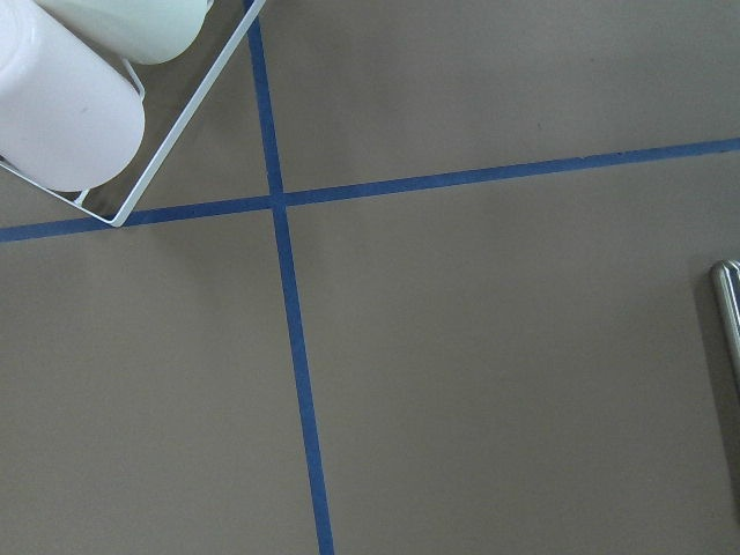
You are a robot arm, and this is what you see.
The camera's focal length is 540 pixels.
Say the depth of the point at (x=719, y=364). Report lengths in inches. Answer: 16.1 inches or so.
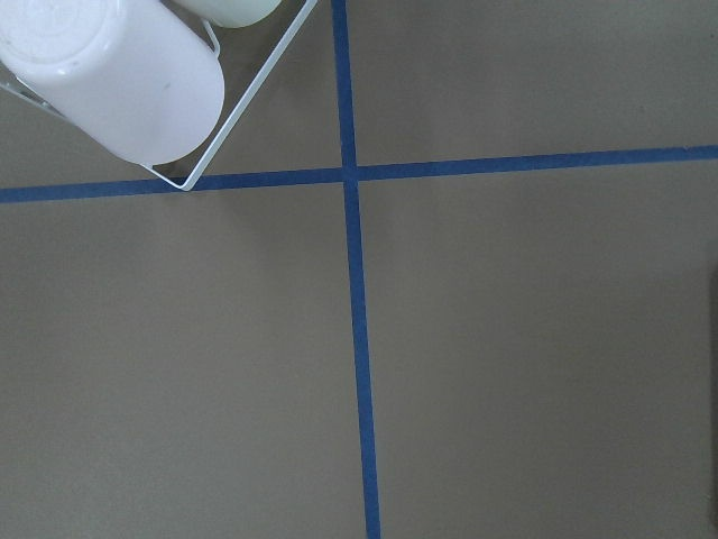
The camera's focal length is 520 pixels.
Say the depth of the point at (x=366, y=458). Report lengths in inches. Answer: 14.3 inches or so.
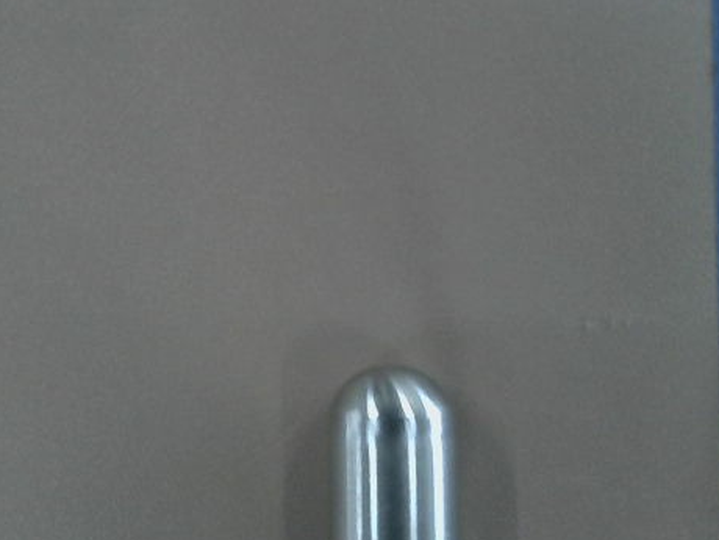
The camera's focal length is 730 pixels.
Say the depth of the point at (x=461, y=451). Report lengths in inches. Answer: 6.0 inches or so.
